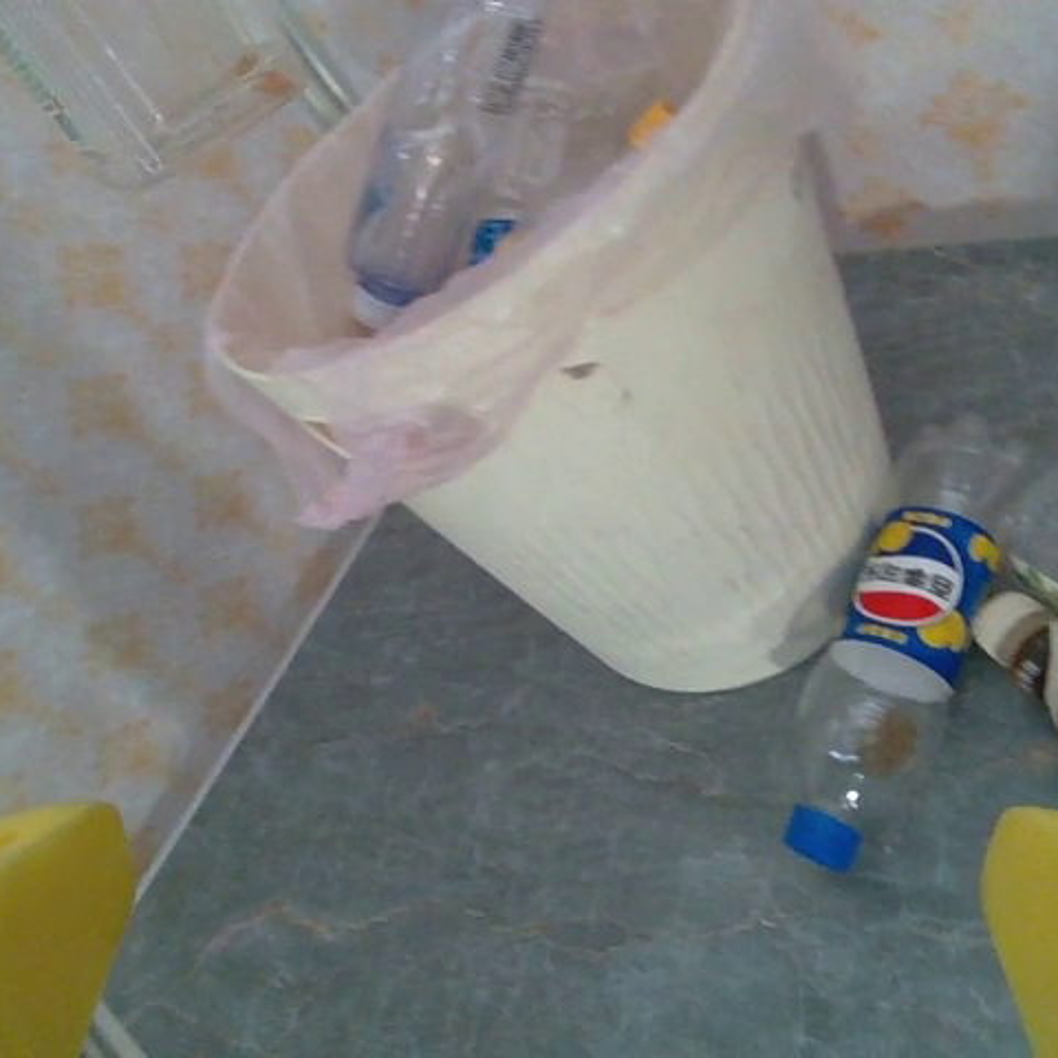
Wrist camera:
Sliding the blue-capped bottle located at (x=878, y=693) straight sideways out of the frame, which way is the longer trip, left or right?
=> left
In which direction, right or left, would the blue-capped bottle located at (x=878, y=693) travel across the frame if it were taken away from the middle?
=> right
